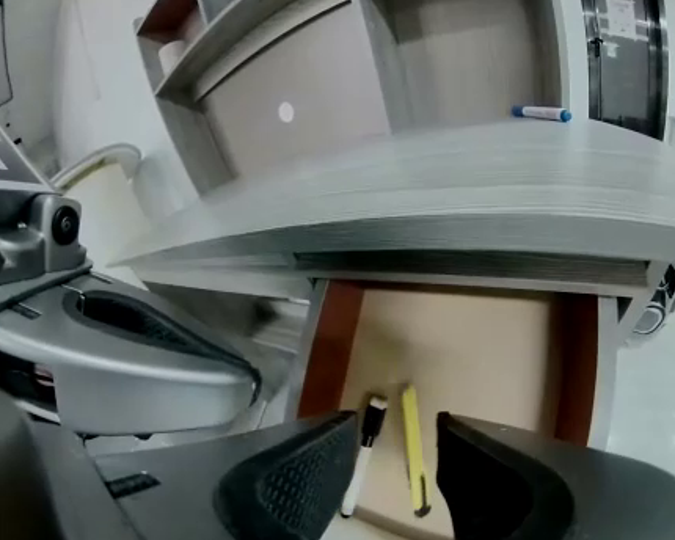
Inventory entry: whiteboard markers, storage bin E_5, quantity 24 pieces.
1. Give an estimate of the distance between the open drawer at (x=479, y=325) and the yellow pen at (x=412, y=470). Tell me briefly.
~122 millimetres
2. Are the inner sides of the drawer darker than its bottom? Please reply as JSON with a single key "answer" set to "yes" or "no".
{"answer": "yes"}
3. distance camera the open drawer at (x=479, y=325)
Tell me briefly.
Somewhere near 151 millimetres.
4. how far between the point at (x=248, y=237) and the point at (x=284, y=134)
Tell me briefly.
I get 592 millimetres.
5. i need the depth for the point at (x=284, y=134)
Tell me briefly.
The point at (x=284, y=134) sits about 584 millimetres away.
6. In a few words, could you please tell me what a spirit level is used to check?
Whether a surface is level
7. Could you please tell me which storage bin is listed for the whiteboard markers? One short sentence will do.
The whiteboard markers are listed in storage bin E_5.
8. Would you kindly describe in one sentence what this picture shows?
A robot gripper reaches toward an open drawer holding a black-and-white marker and a slim yellow tool, beneath a grey desk with shelves behind it.
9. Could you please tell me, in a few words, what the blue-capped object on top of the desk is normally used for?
Writing or drawing
